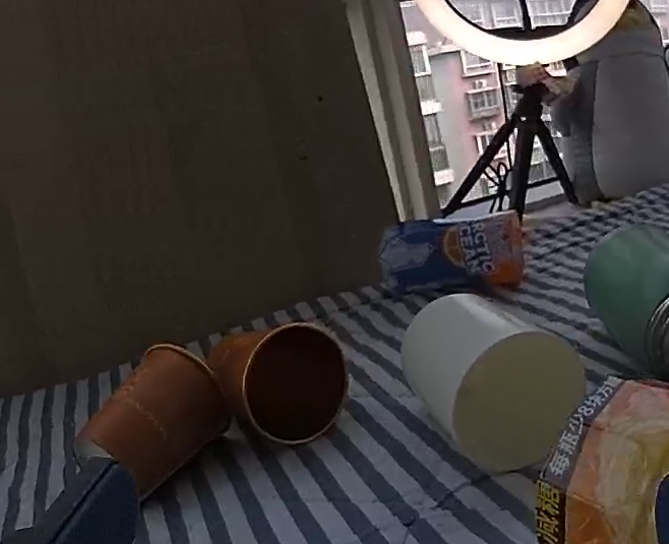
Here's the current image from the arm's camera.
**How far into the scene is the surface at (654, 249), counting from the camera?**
35.4 cm

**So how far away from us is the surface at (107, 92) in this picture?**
56.5 cm

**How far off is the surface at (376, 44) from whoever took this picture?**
70.2 cm

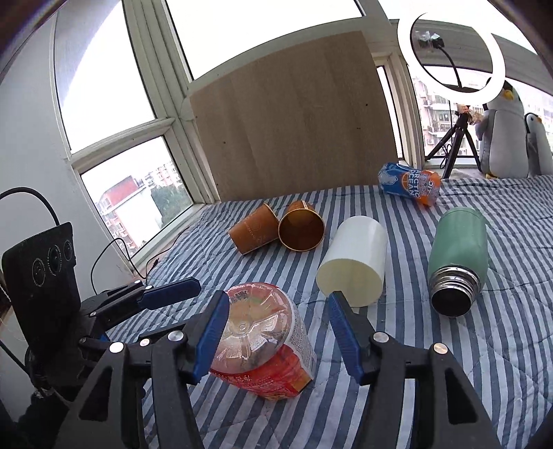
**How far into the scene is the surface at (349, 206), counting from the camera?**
41.4 cm

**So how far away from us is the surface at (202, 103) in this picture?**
54.2 cm

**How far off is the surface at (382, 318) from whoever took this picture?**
19.9 cm

